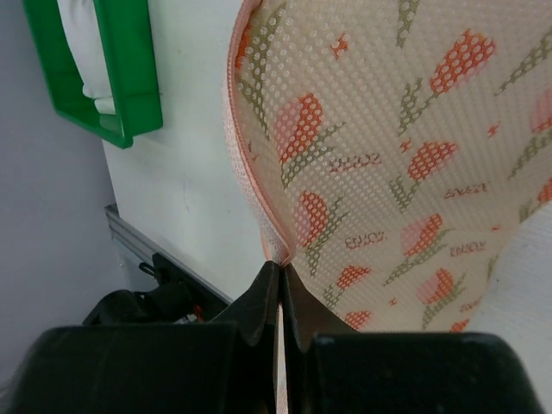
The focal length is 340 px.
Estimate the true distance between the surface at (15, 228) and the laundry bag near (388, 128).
Somewhere around 69.6 centimetres.
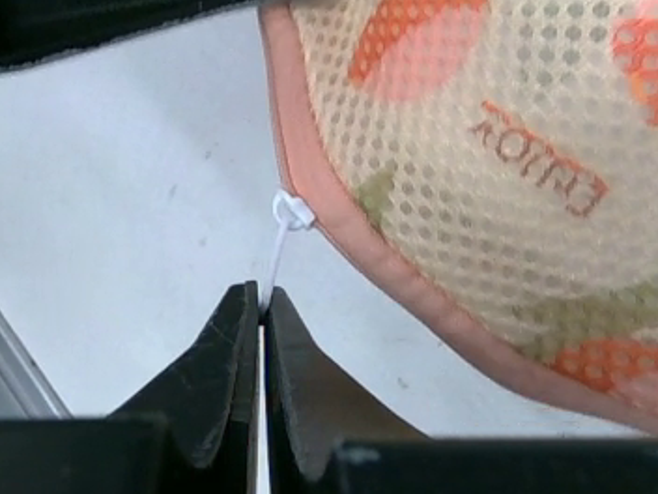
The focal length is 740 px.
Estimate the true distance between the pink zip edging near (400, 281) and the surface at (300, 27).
Somewhere around 5.2 centimetres.
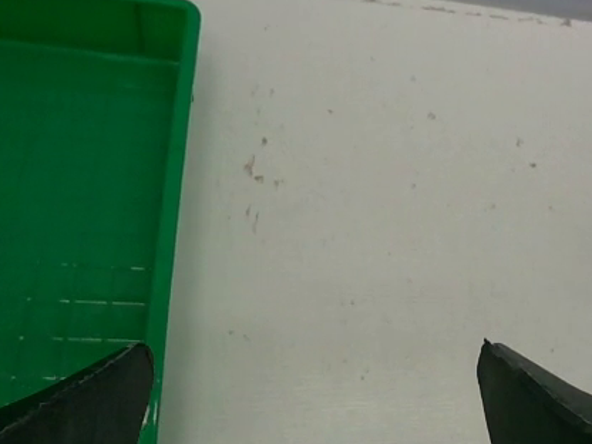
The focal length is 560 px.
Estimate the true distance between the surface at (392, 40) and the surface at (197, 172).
Somewhere around 24.9 centimetres.
